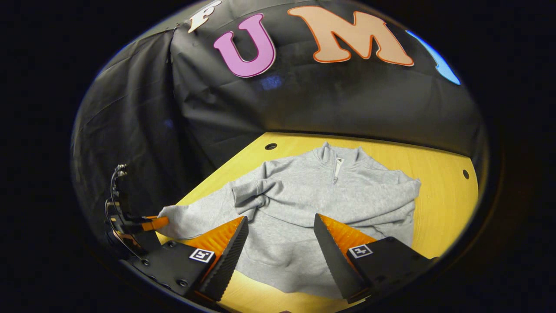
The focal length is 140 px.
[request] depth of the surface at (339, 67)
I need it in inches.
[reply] I'd say 12.6 inches.
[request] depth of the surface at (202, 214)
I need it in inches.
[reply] I'd say 12.4 inches.
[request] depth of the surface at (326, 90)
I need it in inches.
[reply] I'd say 15.9 inches.
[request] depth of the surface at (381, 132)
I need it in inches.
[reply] I'd say 15.6 inches.
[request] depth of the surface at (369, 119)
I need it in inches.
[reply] I'd say 15.5 inches.
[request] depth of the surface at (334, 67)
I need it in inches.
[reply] I'd say 12.9 inches.
